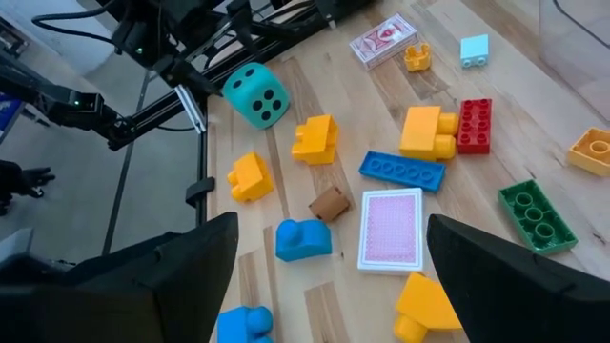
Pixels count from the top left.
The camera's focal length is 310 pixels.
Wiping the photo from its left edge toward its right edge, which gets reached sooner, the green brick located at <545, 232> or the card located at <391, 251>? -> The card.
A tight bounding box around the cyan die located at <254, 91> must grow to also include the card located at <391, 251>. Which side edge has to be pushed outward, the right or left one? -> Right.
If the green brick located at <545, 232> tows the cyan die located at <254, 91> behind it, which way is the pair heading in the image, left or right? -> Right.
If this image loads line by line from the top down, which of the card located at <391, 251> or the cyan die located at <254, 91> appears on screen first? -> The cyan die.
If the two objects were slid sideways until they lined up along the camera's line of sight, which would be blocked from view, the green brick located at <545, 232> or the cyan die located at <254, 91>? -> The cyan die.
